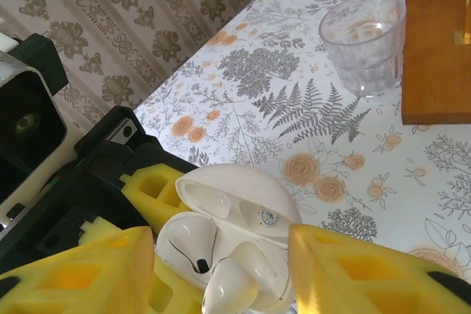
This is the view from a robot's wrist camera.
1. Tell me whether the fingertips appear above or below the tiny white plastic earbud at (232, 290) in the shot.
Above.
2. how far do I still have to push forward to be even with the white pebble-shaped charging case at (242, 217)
0.4 inches.
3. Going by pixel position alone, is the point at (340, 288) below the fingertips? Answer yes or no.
Yes.
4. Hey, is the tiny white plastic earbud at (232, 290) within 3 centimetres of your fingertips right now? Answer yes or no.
Yes.
